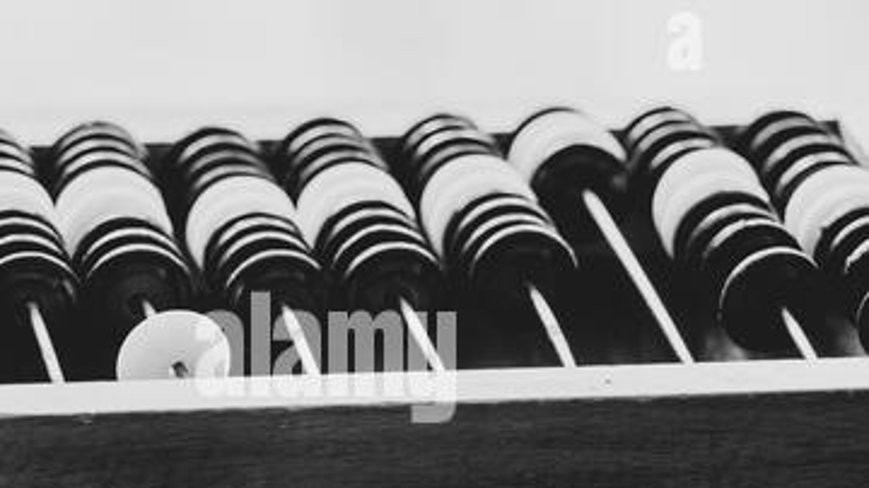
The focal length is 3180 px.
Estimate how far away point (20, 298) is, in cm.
61.1
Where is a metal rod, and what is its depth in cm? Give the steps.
Location: (638, 276)
Opposite edges: (585, 192), (689, 363)
Size in pixels = √((689 - 585)² + (363 - 192)²) = 200 px
Actual size ≈ 4.2 cm
Distance = focal length × actual size / size in pixels = 3180 × 4.2 / 200 = 66.8 cm
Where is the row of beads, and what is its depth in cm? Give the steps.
Location: (720, 225)
Opposite edges: (645, 114), (788, 339)
Size in pixels = √((788 - 645)² + (339 - 114)²) = 267 px
Actual size ≈ 5.4 cm
Distance = focal length × actual size / size in pixels = 3180 × 5.4 / 267 = 64.3 cm
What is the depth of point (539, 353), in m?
0.65
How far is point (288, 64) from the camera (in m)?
0.83
